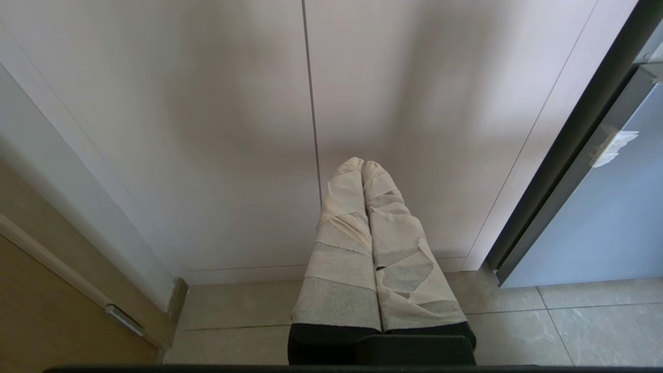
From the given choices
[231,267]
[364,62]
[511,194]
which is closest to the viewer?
[364,62]

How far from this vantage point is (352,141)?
2.318 ft

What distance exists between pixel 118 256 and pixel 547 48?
969 mm

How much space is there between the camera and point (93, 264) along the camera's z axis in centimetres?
69.7

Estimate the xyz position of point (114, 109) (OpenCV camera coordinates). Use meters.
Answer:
(-0.383, -0.139, 0.609)

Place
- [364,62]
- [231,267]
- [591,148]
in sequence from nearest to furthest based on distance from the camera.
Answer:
[364,62], [591,148], [231,267]

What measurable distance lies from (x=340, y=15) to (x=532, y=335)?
1.067m

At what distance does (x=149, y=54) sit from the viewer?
54.3cm

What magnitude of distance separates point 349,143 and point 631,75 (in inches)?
20.49

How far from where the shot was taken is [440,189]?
839 millimetres

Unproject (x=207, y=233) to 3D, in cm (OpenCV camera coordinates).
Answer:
(-32.4, 12.4, 91.2)

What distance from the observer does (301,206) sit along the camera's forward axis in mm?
855

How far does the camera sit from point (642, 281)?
3.690 feet

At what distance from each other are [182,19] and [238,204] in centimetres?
43.8

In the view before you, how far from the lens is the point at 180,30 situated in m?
0.518

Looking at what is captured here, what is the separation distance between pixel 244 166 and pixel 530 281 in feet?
3.103

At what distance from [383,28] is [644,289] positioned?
1.252 metres

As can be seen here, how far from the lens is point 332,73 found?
591 millimetres

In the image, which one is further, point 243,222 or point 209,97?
point 243,222

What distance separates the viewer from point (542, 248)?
3.016 ft

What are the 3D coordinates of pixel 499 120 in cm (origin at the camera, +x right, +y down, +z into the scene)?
(34.7, -13.7, 69.1)

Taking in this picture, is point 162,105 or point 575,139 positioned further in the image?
point 575,139

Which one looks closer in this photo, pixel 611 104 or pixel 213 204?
pixel 611 104
